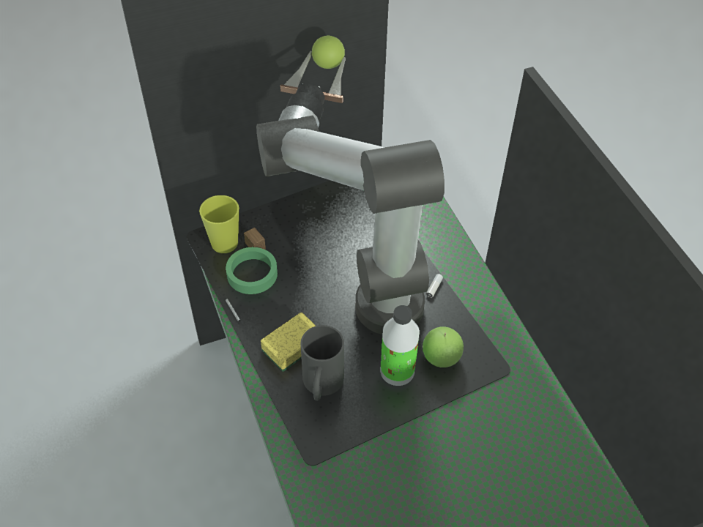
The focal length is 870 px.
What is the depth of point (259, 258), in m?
1.697
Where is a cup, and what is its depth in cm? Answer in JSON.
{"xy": [224, 231], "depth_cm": 165.1}
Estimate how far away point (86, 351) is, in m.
2.481
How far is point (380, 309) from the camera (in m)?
1.581
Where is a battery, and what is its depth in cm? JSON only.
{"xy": [434, 285], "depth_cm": 164.7}
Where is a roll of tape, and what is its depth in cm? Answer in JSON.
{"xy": [255, 285], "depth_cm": 163.2}
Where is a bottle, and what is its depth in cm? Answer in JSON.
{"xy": [399, 347], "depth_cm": 143.1}
